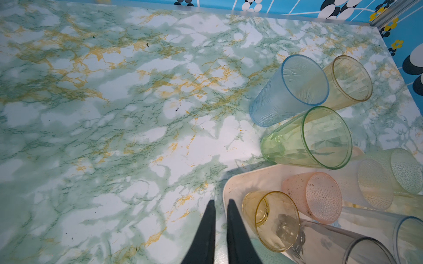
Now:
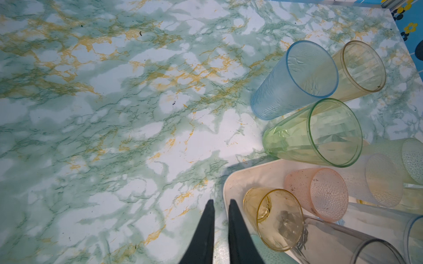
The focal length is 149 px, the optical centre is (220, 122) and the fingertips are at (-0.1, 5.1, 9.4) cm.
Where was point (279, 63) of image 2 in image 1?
[275, 74]
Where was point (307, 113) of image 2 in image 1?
[300, 119]
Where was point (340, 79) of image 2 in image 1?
[331, 89]
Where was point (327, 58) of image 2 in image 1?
[319, 70]
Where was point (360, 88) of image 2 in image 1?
[349, 98]
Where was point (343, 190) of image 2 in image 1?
[337, 194]
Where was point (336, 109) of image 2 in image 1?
[328, 116]
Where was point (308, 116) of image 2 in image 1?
[301, 121]
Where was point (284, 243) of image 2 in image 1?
[282, 244]
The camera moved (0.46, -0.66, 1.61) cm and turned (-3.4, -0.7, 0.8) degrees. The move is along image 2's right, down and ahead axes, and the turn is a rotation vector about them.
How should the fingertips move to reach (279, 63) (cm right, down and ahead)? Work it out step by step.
Match in image 1: (275, 74)
Lens distortion: small
Corrected for the turn = (275, 74) rotated by (3.4, 0.7, -0.8) degrees = (278, 63)
Shift in x = 278 - 279 = -1 px, too small to triangulate
Estimated depth ≈ 21.5 cm
Right of the camera ≈ 8.5 cm
Down from the camera ≈ -7.9 cm
Offset = (right, down, depth) - fingertips = (8.5, -7.9, 21.5) - (-0.1, 5.1, 9.4) = (8.6, -13.0, 12.1) cm
Would closing now pinch that exact spot? no
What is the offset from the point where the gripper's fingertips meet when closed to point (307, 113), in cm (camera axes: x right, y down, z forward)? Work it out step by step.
Match in image 1: (300, 119)
Lens distortion: small
Corrected for the turn = (300, 119) rotated by (3.4, 0.7, -0.8) degrees = (303, 109)
Shift in x = 303 - 307 = -4 px, too small to triangulate
Estimated depth ≈ 19.1 cm
Right of the camera ≈ 11.0 cm
Down from the camera ≈ -1.0 cm
Offset = (right, down, depth) - fingertips = (11.0, -1.0, 19.1) - (-0.1, 5.1, 9.4) = (11.1, -6.1, 9.7) cm
Would closing now pinch that exact spot? no
